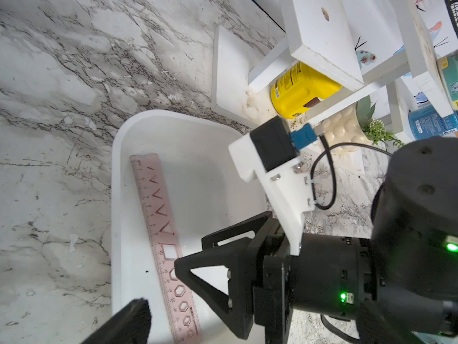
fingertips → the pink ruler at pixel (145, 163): 21.5 cm
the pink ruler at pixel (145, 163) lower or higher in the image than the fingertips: higher
